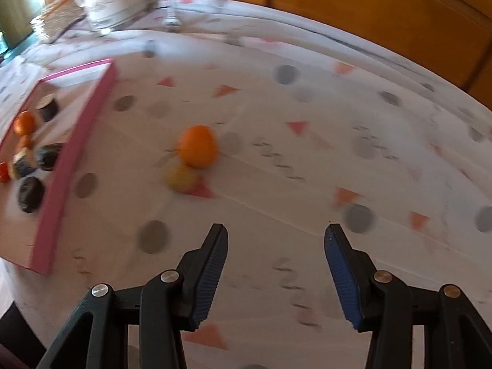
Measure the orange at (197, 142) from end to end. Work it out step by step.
Physical span ≈ 3.9 cm
Edges: (197, 125), (197, 168)
Span in the image = 168 - 125 = 43 px
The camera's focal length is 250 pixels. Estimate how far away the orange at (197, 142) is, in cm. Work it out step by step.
Distance from the camera = focal length × physical span / span in the image = 250 × 3.9 / 43 = 22.7 cm
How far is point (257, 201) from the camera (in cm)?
22.3
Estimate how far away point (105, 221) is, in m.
0.190
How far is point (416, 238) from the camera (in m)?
0.210
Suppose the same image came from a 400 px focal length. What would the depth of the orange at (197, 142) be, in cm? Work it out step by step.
Distance from the camera = focal length × physical span / span in the image = 400 × 3.9 / 43 = 36.3 cm
